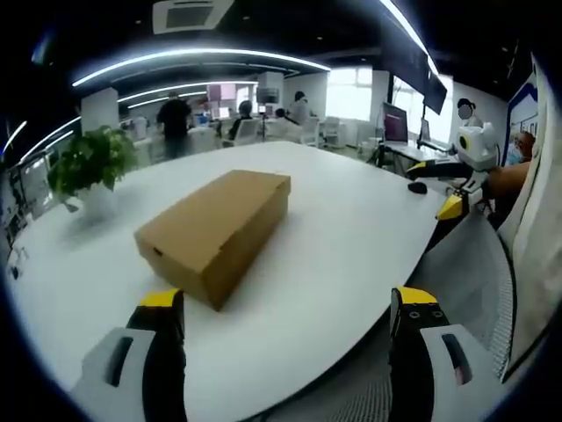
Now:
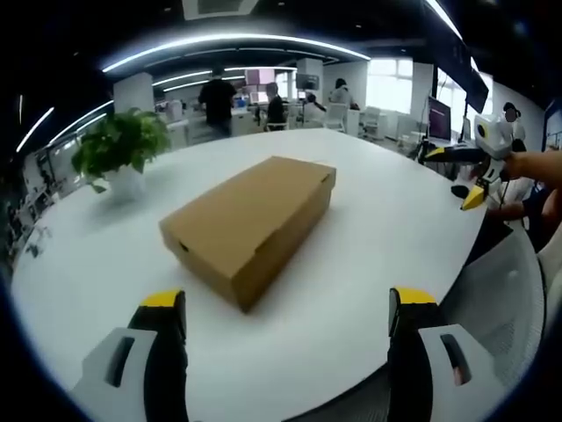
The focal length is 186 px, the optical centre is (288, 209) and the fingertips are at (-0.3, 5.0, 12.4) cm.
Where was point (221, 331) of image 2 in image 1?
[198, 330]
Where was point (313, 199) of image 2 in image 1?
[270, 203]
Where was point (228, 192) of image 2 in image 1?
[194, 202]
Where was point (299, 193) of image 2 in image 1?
[257, 199]
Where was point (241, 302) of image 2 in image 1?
[212, 301]
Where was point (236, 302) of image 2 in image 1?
[208, 301]
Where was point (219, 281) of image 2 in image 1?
[191, 282]
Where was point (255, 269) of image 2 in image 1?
[221, 266]
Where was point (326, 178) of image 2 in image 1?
[280, 185]
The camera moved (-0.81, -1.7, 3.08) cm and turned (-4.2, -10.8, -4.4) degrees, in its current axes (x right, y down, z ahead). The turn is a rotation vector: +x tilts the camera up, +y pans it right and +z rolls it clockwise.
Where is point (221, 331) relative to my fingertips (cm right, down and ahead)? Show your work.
In image 1: (198, 330)
Lens distortion: noticeable, but triangulation still works here
Corrected for the turn = (198, 330) rotated by (4.2, 10.8, 4.4) degrees = (233, 299)
Disparity in y = 299 - 331 = -32 px
Pixels from centre = 299 - 209 = 90 px
Depth = (focal length · move down - pixels from centre · move ahead) / disparity = (186 · (-1.7) - 90 · 3.08) / (-32) = (-316.2 - 277.2) / (-32) = -593.4 / (-32) = 18.5 cm
Right of the camera ≈ -8.3 cm
Down from the camera ≈ 15.3 cm
From the fingertips = (right, down, depth) - fingertips = (-8.3, 15.3, 18.5) - (-0.3, 5.0, 12.4) = (-8.0, 10.3, 6.1) cm
Would closing now pinch that exact spot? no
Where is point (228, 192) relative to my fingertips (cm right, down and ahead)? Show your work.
In image 1: (194, 202)
Lens distortion: small
Corrected for the turn = (194, 202) rotated by (4.2, 10.8, 4.4) degrees = (235, 184)
Disparity in y = 184 - 192 = -8 px, too small to triangulate
Estimated depth ≈ 28.6 cm
Right of the camera ≈ -9.5 cm
Down from the camera ≈ -2.8 cm
From the fingertips = (right, down, depth) - fingertips = (-9.5, -2.8, 28.6) - (-0.3, 5.0, 12.4) = (-9.2, -7.8, 16.2) cm
Would closing now pinch that exact spot? no
